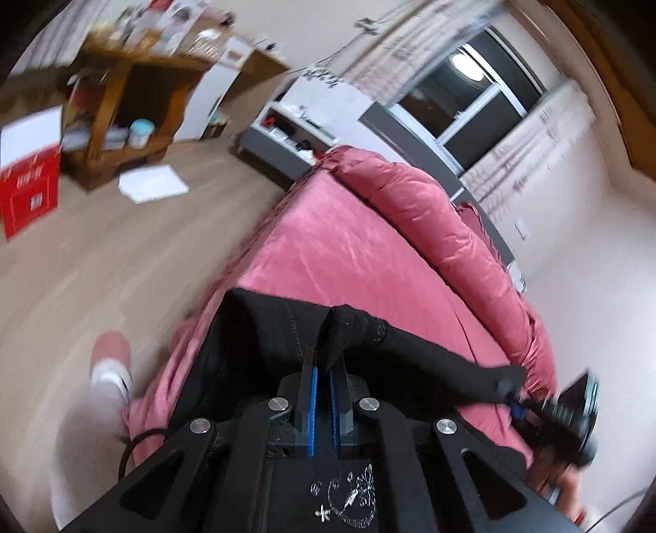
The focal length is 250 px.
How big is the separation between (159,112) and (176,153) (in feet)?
1.096

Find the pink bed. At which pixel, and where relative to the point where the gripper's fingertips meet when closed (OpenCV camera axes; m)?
(328, 246), offset (0.010, -0.104, 0.299)

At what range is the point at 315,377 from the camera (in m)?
0.092

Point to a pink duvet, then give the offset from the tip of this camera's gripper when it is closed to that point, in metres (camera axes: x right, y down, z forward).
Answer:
(430, 221), offset (0.337, -0.237, 0.586)

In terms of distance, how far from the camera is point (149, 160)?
888 mm

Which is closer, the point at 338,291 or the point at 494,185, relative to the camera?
the point at 338,291

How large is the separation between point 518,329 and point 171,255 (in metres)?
1.406

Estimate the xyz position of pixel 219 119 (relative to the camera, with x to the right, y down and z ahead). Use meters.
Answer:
(-0.709, -1.147, 1.341)

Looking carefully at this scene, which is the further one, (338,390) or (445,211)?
(445,211)

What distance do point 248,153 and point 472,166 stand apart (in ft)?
5.779

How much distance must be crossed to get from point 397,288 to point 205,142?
163.9cm

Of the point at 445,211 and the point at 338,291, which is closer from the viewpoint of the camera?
the point at 338,291

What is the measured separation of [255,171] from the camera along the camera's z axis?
1.540 metres

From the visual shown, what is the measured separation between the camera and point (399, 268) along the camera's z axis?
0.564 metres

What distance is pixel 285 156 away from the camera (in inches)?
56.91

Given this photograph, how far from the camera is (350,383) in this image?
0.089 metres

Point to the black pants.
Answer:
[254,328]

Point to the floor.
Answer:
[102,262]

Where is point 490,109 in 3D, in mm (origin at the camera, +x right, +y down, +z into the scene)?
(1441, -1521, 1397)

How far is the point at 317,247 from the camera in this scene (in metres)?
0.407

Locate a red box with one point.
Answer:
(28, 192)

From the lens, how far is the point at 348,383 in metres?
0.088
